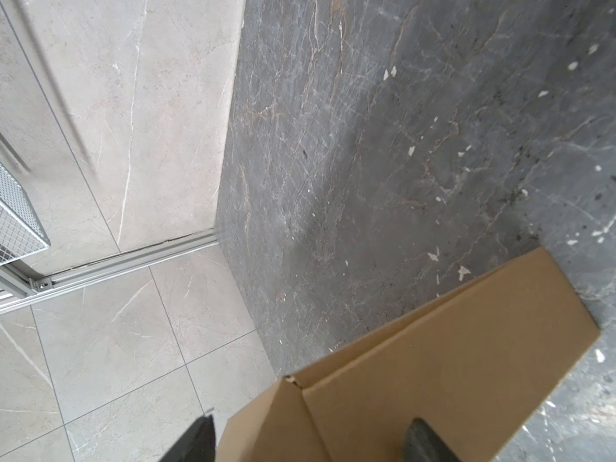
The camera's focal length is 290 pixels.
**Question:** Looking at this frame, how far are the fingertips from the box located at <431, 378>?
A) 1.5 cm
B) 9.4 cm
C) 5.0 cm
D) 2.7 cm
**Answer:** C

